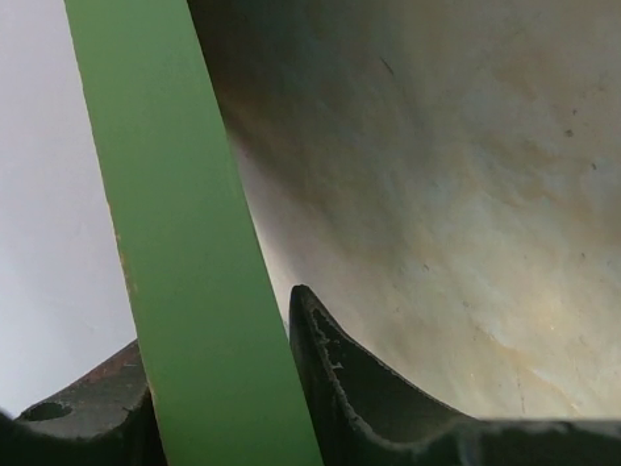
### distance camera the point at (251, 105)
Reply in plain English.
Close to 343 mm.

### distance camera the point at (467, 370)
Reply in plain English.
Close to 240 mm.

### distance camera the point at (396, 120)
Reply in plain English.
Close to 184 mm.

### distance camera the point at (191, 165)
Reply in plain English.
Close to 84 mm.

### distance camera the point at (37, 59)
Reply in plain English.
Close to 677 mm.

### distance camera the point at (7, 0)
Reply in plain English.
Close to 644 mm.

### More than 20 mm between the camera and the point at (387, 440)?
yes

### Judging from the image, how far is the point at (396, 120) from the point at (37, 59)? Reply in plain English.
My estimate is 641 mm.

